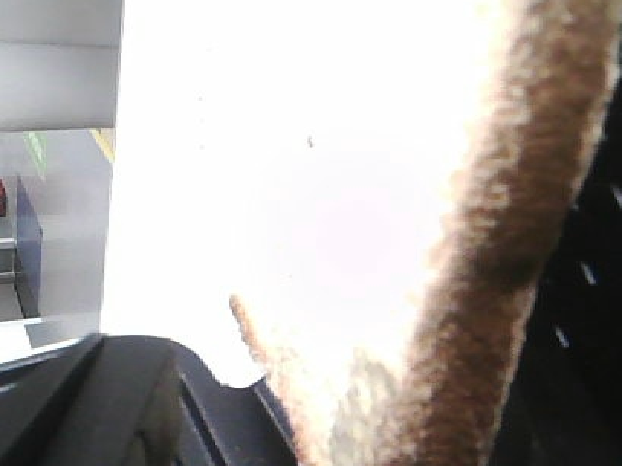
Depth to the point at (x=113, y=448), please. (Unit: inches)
4 in
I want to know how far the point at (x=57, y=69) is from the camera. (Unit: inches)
47 in
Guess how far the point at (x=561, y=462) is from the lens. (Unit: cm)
9 cm
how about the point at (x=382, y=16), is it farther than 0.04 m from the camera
Yes
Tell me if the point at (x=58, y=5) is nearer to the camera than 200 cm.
Yes
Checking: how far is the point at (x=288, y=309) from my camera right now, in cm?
12 cm
